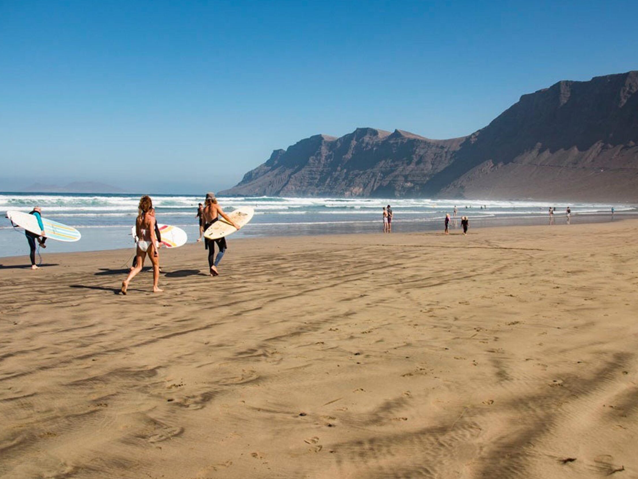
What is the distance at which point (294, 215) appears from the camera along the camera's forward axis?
41243mm

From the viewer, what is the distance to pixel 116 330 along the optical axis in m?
5.90

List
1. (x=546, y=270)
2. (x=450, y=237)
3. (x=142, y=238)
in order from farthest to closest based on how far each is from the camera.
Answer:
(x=450, y=237) > (x=546, y=270) > (x=142, y=238)

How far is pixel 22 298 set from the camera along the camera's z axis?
311 inches

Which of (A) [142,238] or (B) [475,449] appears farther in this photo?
(A) [142,238]

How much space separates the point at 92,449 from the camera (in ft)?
9.99

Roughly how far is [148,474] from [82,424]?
0.88m

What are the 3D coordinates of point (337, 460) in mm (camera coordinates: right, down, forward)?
(101, 1233, 2911)

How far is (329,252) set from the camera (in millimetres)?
14720

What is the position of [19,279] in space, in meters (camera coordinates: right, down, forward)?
(-5.88, 0.78, 10.01)

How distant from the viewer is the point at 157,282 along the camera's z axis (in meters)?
8.69

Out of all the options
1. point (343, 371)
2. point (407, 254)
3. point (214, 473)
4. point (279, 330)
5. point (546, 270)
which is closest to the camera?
point (214, 473)

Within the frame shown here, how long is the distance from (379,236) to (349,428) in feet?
62.5

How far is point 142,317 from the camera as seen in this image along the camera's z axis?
6.55m

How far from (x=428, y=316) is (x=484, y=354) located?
62.2 inches

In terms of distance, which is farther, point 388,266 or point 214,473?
point 388,266

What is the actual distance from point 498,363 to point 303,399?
1.84 meters

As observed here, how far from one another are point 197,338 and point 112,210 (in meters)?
37.8

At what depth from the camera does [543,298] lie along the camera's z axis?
7.43 metres

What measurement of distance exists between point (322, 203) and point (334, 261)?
178 ft

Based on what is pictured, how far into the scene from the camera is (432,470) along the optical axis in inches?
110

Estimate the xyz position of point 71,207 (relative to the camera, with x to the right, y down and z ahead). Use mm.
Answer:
(-22228, -2871, 45633)
